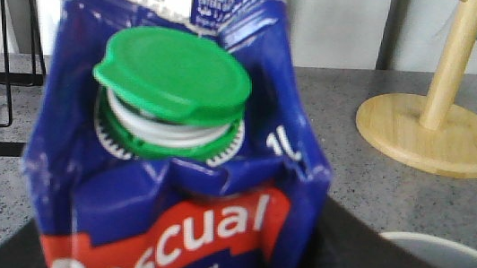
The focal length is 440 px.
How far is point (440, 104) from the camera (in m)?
0.402
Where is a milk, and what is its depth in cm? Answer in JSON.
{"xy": [178, 185], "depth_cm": 7.2}
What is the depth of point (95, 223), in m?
0.065
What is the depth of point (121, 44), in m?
0.079
